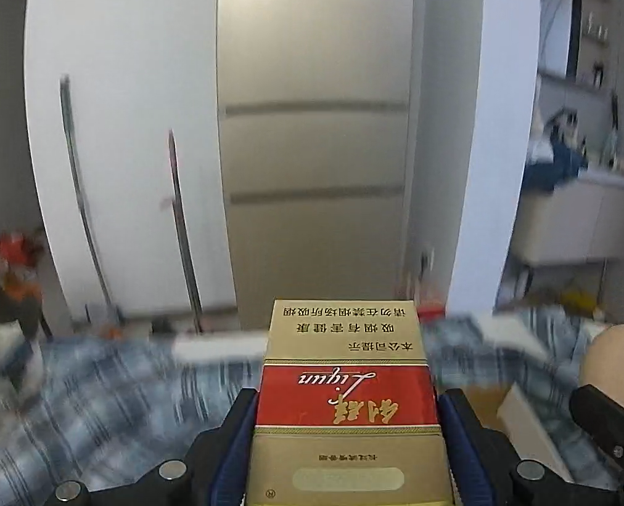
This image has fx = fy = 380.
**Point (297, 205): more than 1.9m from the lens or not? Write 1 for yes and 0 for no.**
0

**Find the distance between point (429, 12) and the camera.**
Roughly 129.3cm.

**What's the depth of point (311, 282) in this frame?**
118.3cm from the camera.

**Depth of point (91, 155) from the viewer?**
About 137.7cm.

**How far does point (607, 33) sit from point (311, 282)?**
The distance is about 205.0cm.

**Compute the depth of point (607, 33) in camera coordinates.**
131.9cm or so.

